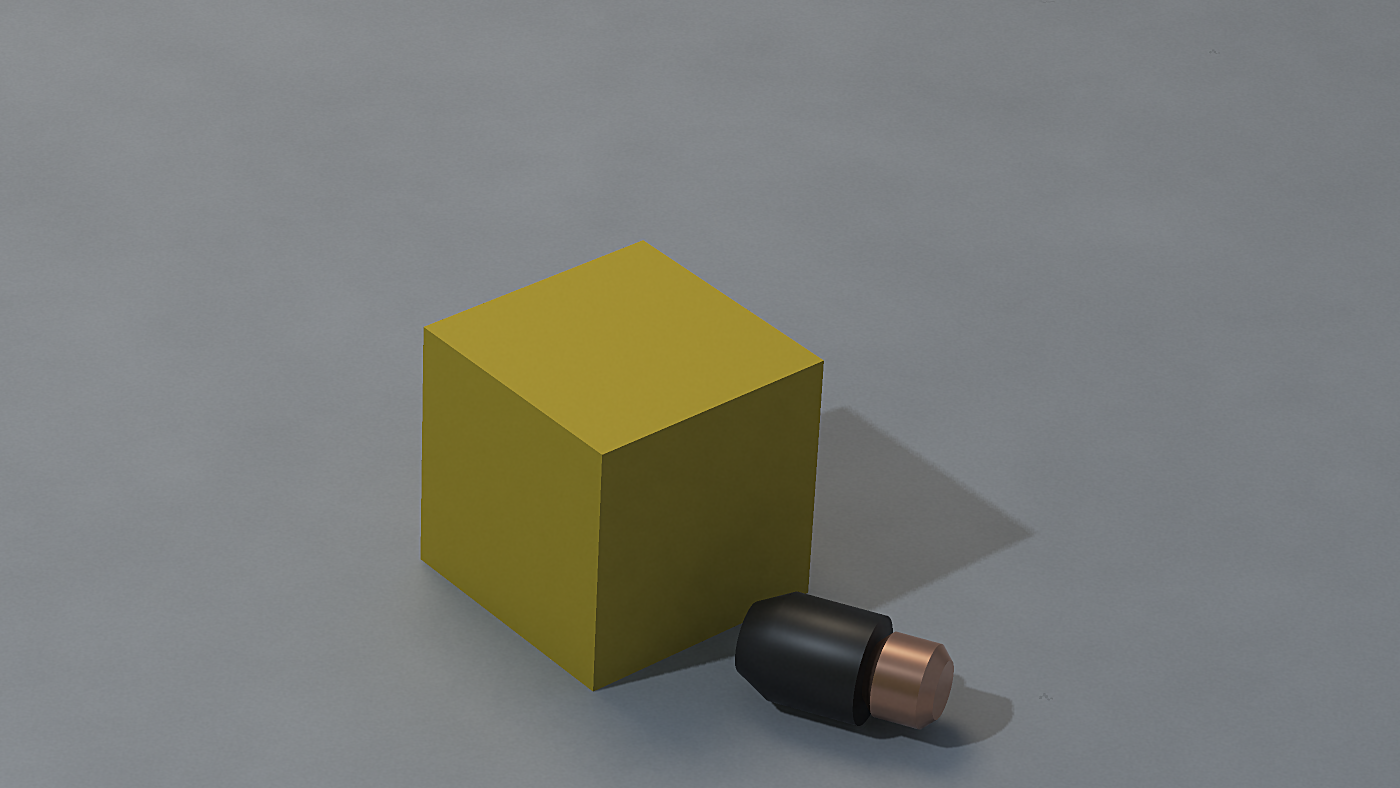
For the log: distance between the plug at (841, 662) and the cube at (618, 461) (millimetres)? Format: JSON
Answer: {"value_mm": 56}
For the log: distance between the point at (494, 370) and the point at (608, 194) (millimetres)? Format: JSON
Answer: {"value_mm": 167}
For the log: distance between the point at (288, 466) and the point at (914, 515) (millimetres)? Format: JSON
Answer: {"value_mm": 126}
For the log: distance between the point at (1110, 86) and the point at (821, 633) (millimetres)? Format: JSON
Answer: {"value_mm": 259}
